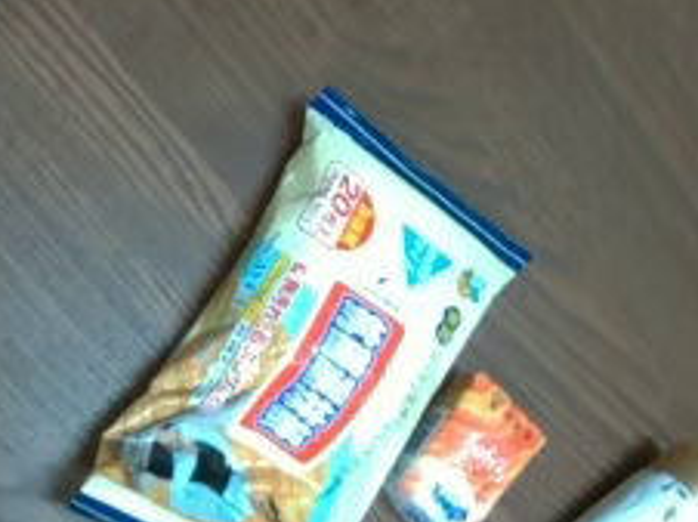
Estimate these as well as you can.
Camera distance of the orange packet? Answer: Roughly 497 mm.
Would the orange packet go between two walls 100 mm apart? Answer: Yes.
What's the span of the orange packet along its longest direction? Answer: Roughly 78 mm.
